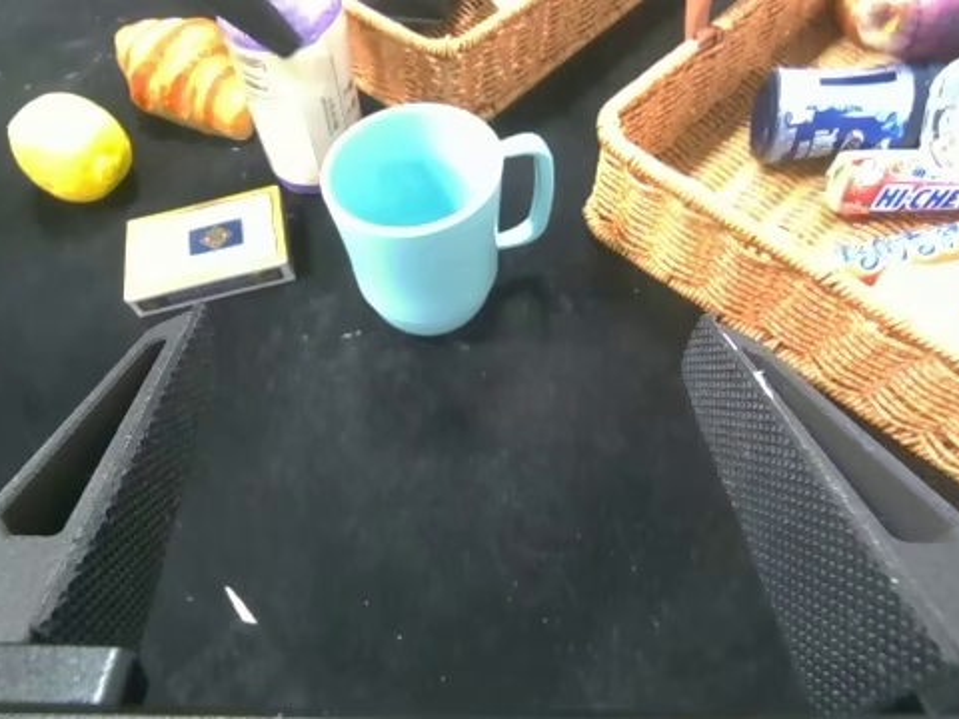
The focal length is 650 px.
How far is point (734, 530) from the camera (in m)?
0.284
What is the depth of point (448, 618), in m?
0.283
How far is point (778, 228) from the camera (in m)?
0.353
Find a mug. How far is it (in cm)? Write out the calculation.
Position in the image: (416, 190)
Endpoints: (345, 134), (499, 258)
Apparent size = sqrt((499 - 345)^2 + (258 - 134)^2) = 198 px
Actual size ≈ 9.4 cm
Distance from the camera = focal length * actual size / apparent size = 650 * 9.4 / 198 = 30.9 cm
